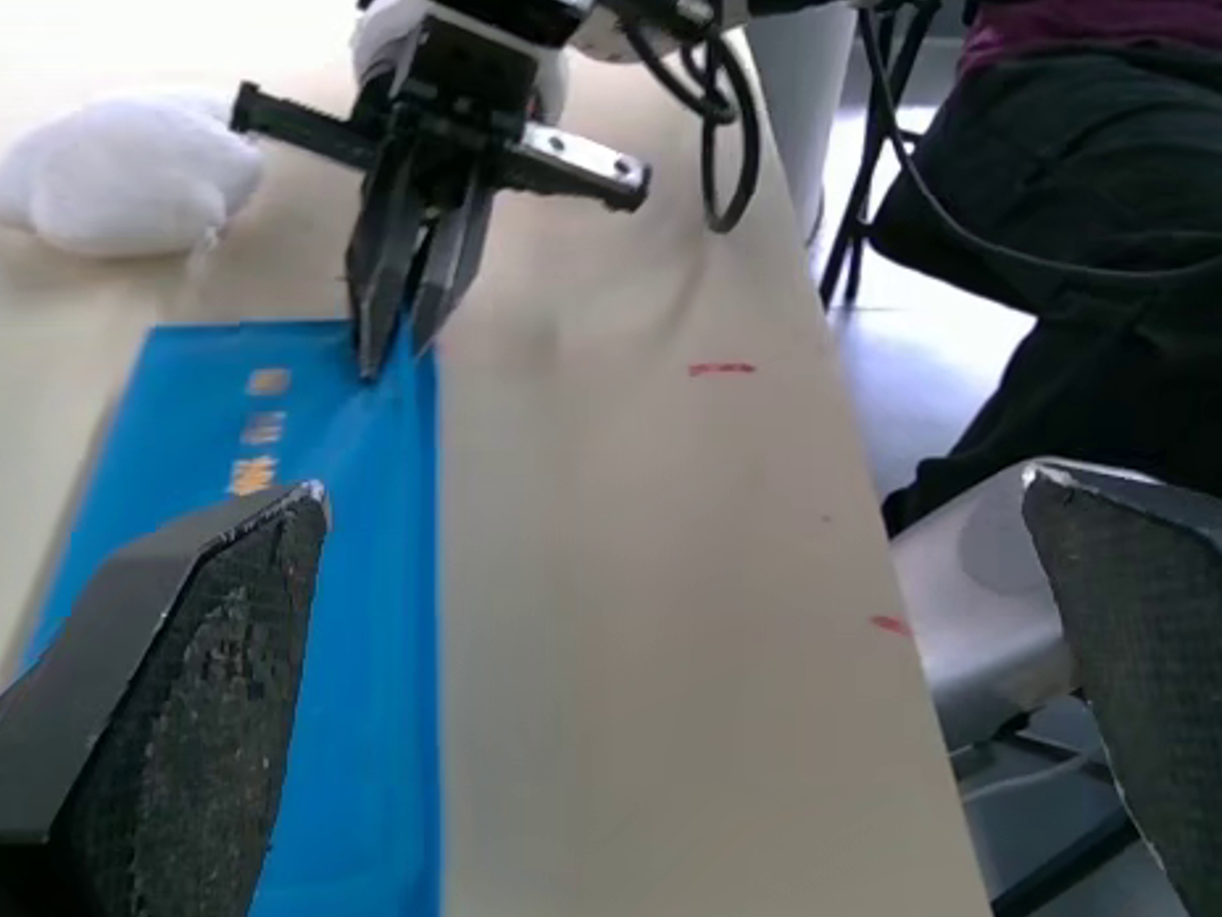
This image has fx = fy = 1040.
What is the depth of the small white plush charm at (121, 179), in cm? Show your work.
True size: about 5.0 cm
Edges: (115, 98), (128, 256)
Apparent size = sqrt((128 - 115)^2 + (256 - 98)^2) = 159 px
Distance from the camera = focal length * true size / apparent size = 1040 * 5.0 / 159 = 32.7 cm
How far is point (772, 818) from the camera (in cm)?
21.0
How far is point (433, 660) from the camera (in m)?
0.227
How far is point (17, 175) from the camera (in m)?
0.334
